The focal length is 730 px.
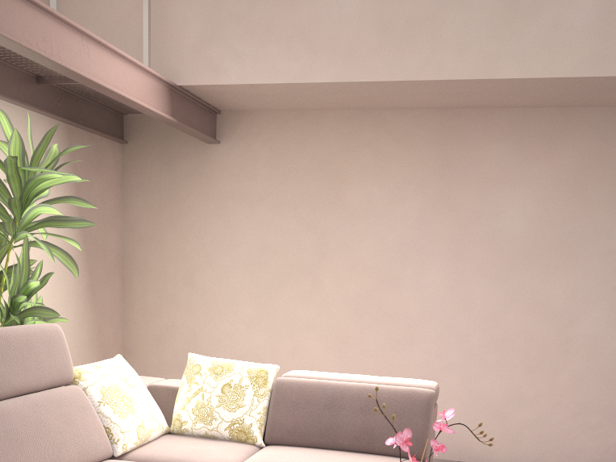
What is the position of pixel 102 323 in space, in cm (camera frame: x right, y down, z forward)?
(-144, 63, 514)

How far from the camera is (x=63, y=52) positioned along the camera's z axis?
3.55 meters

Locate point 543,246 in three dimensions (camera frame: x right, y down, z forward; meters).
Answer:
(1.47, 0.10, 4.74)

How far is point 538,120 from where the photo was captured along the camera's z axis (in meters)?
4.81

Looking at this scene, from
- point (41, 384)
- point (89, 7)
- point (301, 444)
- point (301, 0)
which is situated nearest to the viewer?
point (41, 384)

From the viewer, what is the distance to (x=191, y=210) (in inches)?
210

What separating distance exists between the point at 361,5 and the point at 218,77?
881mm

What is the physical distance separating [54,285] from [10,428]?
86.6 inches

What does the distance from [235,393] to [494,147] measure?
7.87 ft

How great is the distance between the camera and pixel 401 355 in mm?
4909

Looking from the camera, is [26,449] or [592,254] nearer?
[26,449]

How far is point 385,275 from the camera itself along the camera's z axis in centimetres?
498

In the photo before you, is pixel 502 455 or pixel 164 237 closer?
pixel 502 455

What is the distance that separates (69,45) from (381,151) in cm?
213

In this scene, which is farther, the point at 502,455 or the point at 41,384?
the point at 502,455

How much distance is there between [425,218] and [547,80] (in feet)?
3.64

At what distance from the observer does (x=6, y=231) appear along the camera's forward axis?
3.11m

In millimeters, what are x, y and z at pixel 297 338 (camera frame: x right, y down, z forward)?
(-75, 725, 5096)

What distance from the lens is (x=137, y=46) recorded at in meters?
4.75

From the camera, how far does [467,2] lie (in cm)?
429

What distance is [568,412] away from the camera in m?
4.62

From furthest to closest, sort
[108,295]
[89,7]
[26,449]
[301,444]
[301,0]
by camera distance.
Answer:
[108,295]
[89,7]
[301,0]
[301,444]
[26,449]

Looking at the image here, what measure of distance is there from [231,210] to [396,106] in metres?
1.28
